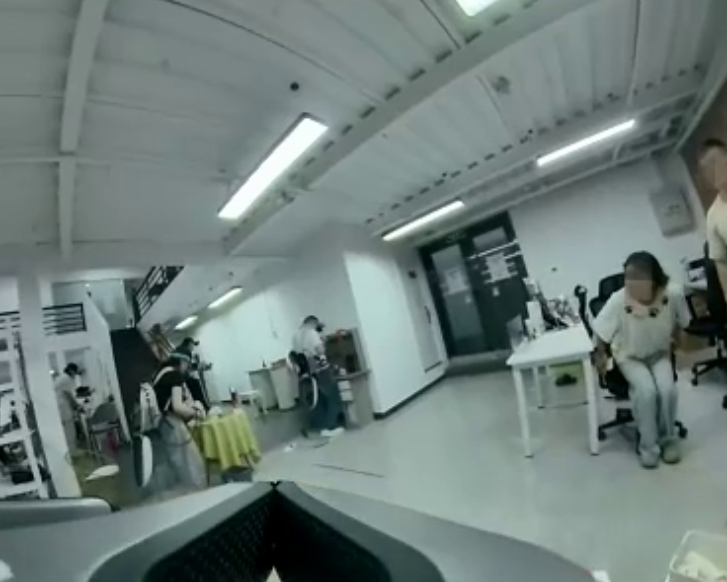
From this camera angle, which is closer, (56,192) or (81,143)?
(81,143)

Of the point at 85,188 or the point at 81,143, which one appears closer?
the point at 81,143

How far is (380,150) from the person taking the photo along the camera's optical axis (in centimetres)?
298.6

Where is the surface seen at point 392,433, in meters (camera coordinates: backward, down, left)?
(-3.293, 1.633, -0.392)

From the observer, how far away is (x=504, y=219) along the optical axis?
491.5 centimetres

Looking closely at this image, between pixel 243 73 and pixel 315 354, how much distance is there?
117.89 inches

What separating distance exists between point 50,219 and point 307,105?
2.420m

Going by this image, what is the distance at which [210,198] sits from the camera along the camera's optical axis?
266.2 centimetres

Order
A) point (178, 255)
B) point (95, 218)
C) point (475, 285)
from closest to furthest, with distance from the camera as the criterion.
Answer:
point (95, 218) → point (178, 255) → point (475, 285)

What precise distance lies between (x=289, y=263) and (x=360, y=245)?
1156 mm

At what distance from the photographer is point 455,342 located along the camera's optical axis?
5.487 meters

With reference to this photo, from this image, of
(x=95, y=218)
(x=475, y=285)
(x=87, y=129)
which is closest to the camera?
(x=87, y=129)

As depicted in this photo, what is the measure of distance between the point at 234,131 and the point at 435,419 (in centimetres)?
361.1

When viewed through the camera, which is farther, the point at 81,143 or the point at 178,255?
the point at 178,255

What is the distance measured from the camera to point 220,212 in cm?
223.0

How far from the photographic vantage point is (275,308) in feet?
16.132

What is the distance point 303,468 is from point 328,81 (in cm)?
334.9

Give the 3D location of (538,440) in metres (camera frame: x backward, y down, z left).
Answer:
(-2.275, 1.181, -1.537)

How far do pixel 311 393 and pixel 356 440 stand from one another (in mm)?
826

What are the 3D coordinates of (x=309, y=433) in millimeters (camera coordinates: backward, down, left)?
(-3590, 1867, 653)

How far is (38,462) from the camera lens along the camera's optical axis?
1.358 meters

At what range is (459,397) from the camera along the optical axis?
13.616 feet

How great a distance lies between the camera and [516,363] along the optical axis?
6.945 feet
